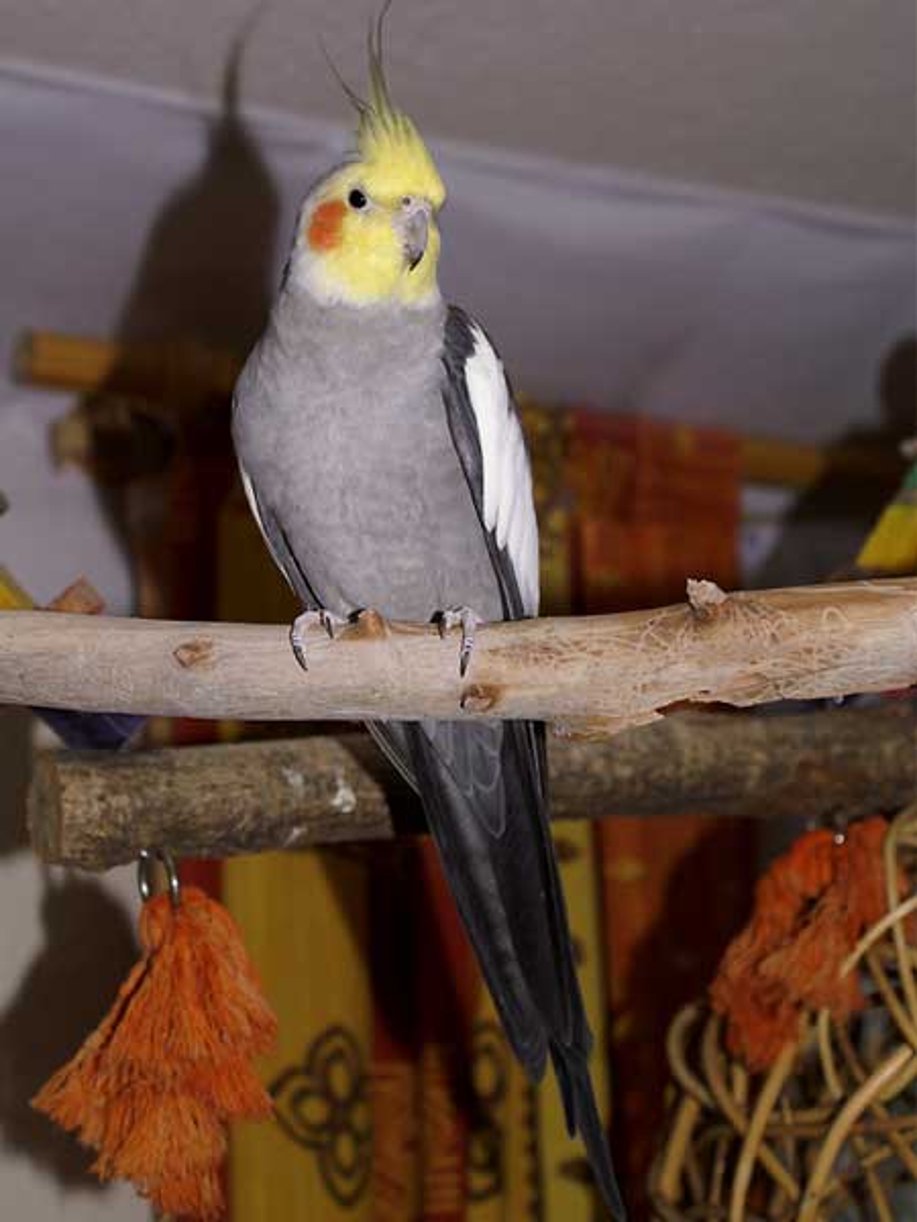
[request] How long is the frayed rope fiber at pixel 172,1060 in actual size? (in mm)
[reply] Around 78 millimetres.
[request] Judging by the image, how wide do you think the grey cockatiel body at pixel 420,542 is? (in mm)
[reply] Around 69 millimetres.
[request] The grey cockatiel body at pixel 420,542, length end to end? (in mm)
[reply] Around 325 millimetres.
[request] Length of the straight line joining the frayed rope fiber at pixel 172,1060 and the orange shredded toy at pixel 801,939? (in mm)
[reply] Around 173 millimetres.
